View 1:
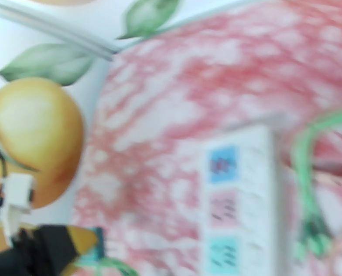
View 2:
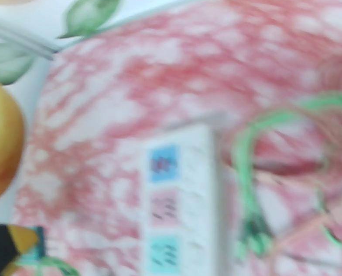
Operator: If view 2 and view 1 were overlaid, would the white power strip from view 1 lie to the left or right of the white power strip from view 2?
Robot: Right.
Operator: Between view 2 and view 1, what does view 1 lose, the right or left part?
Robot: Right.
